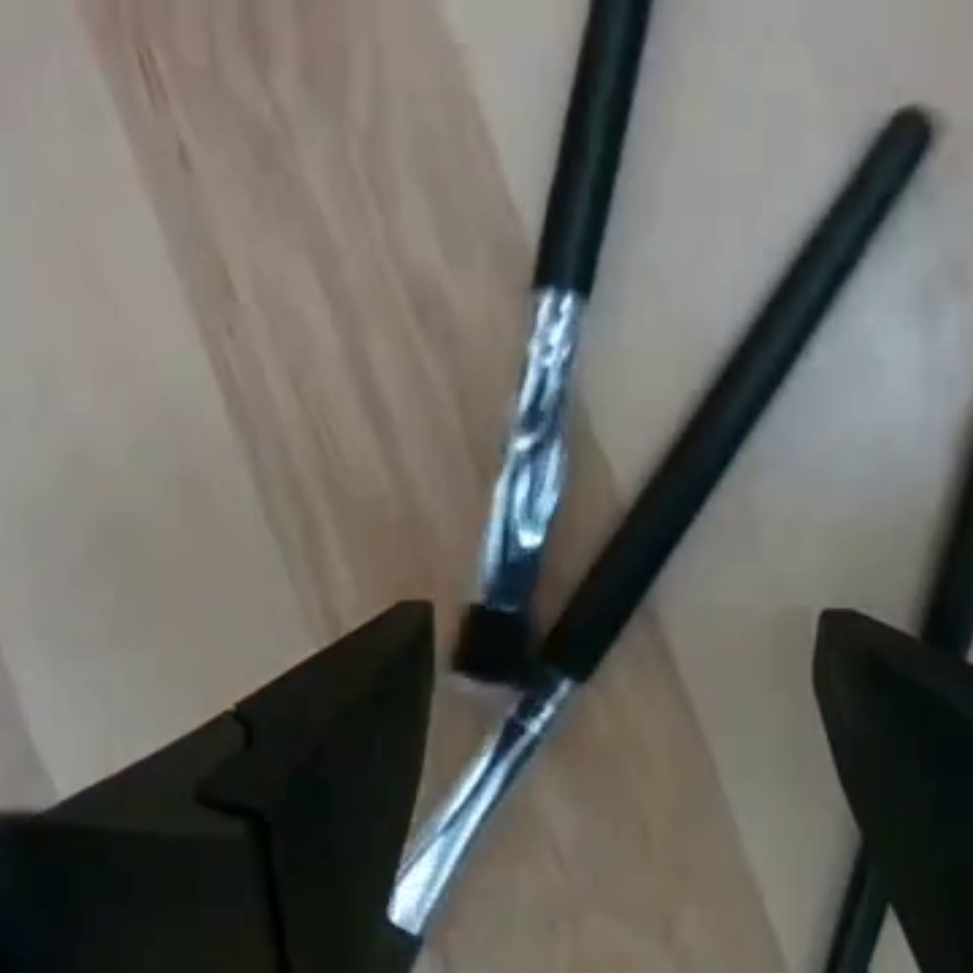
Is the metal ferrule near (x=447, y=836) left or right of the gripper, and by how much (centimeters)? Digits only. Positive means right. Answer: -2.4
